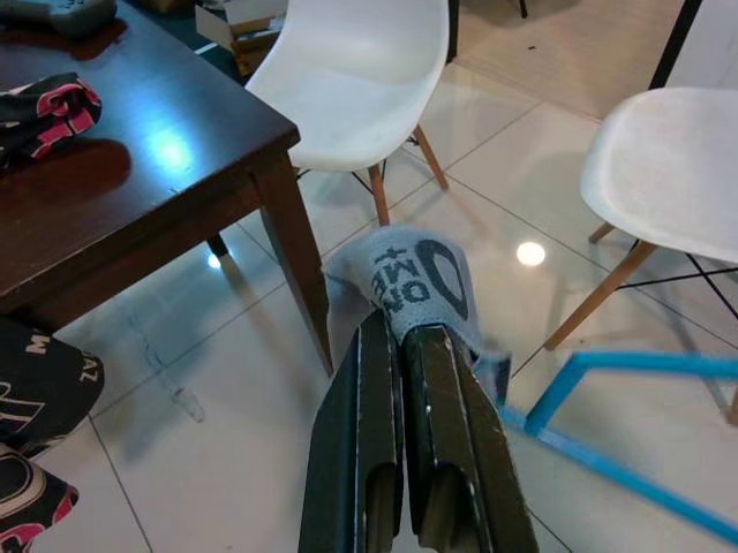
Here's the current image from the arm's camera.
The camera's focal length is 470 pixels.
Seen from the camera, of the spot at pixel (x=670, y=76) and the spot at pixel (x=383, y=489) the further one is the spot at pixel (x=670, y=76).
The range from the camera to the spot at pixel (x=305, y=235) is 53.7 cm.
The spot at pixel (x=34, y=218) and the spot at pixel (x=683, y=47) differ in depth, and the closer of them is the spot at pixel (x=34, y=218).
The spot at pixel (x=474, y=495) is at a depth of 6.3 cm.
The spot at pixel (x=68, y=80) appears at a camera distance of 42.5 cm.
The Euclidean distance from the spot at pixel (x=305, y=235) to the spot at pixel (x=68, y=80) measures 26.5 cm.
